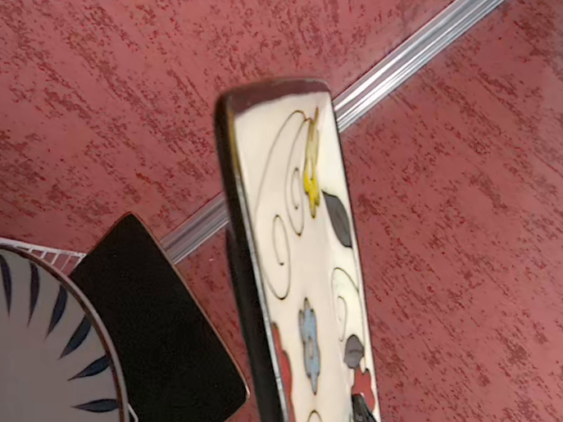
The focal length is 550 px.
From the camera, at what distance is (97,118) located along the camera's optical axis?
0.635 metres

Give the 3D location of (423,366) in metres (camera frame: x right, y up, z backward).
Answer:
(0.189, -0.199, -0.747)

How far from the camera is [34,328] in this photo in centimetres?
34.6

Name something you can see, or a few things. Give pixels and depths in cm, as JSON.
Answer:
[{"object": "round streaked plate", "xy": [10, 420], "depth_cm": 35.2}]

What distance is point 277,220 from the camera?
173mm

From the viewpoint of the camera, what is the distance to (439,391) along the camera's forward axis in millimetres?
731

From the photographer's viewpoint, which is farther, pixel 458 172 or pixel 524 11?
pixel 524 11

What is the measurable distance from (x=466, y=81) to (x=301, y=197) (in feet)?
2.469

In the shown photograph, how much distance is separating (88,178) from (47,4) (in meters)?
0.232

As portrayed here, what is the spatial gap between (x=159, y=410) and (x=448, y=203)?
0.505 meters

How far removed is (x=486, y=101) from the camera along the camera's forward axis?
2.843 ft

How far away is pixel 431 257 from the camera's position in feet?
2.623

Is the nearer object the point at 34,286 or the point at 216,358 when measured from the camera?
the point at 34,286

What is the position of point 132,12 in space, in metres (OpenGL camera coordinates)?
(-0.152, 0.184, -0.567)

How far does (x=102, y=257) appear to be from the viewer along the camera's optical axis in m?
0.535

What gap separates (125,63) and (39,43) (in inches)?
3.80

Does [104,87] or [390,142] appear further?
[390,142]

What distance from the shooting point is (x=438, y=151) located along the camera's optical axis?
2.813 ft
